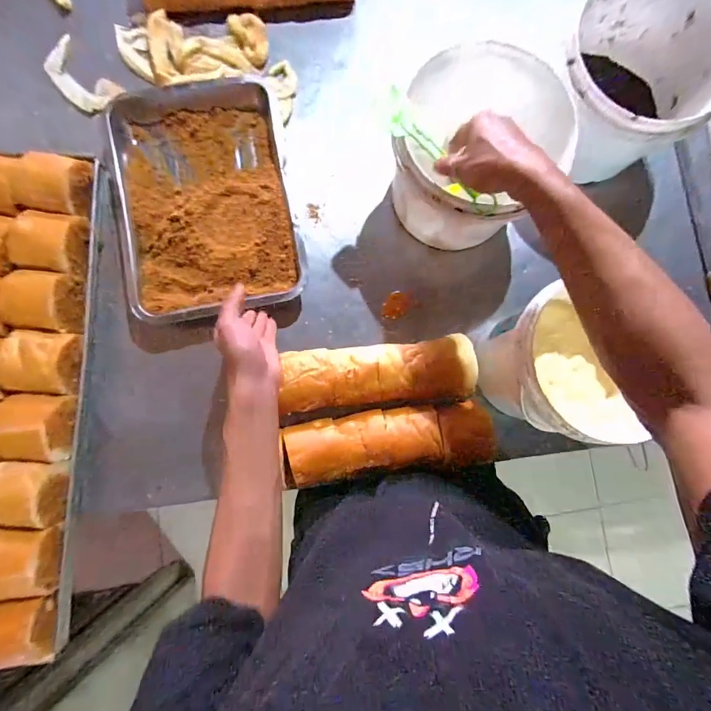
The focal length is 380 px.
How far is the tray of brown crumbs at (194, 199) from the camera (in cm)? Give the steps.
Edge pixels: (178, 85), (209, 318)
Actual size ≈ 35.9 cm
Size in pixels = √((209 - 178)² + (318 - 85)²) = 235 px
Depth = focal length × actual size / size in pixels = 380 × 35.9 / 235 = 58.1 cm
